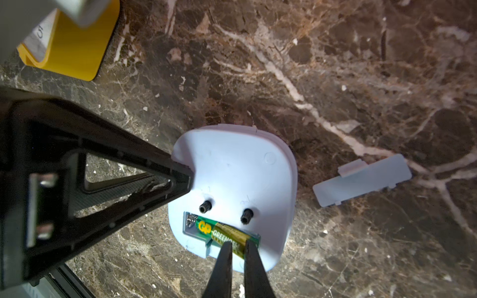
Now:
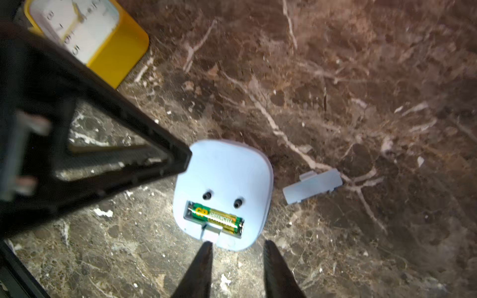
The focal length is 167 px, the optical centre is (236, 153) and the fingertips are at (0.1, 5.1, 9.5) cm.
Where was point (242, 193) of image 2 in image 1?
[253, 201]
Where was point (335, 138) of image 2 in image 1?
[400, 105]
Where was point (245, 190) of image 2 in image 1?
[257, 195]
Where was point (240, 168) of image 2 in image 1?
[248, 166]
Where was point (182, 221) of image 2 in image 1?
[182, 236]
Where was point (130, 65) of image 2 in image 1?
[106, 41]
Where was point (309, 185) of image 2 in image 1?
[354, 181]
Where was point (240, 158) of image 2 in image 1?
[247, 153]
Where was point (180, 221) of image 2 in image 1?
[179, 236]
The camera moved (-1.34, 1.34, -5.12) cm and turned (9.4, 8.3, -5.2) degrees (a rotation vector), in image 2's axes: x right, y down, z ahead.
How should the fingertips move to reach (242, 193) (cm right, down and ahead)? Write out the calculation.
Match in image 1: (253, 201)
Lens distortion: small
With the camera's turn undone = (253, 201) rotated by (-9.4, -8.3, 5.2) degrees = (223, 233)
Parallax in y = 233 - 193 = 40 px
Pixels from centre = 233 - 153 = 80 px
Depth = (focal length · move down - pixels from centre · move ahead) / parallax = (167 · 1.34 - 80 · (-5.12)) / 40 = (223.78 - (-409.6)) / 40 = 633.38 / 40 = 15.8 cm
Right of the camera ≈ 0.6 cm
Down from the camera ≈ 3.6 cm
From the fingertips = (right, down, depth) - fingertips = (0.6, 3.6, 15.8) - (0.1, 5.1, 9.5) = (0.5, -1.5, 6.3) cm
Is that point where the fingertips would close? no
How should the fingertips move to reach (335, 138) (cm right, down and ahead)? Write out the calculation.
Match in image 1: (400, 105)
Lens distortion: small
With the camera's turn undone = (400, 105) rotated by (-9.4, -8.3, 5.2) degrees = (357, 149)
Parallax in x = 357 - 335 = 22 px
Pixels from centre = 357 - 236 = 121 px
Depth = (focal length · move right - pixels from centre · move ahead) / parallax = (167 · (-1.34) - 121 · (-5.12)) / 22 = (-223.78 - (-619.52)) / 22 = 395.74 / 22 = 18.0 cm
Right of the camera ≈ 10.6 cm
Down from the camera ≈ -1.4 cm
From the fingertips = (right, down, depth) - fingertips = (10.6, -1.4, 18.0) - (0.1, 5.1, 9.5) = (10.5, -6.5, 8.5) cm
Is that point where the fingertips would close? no
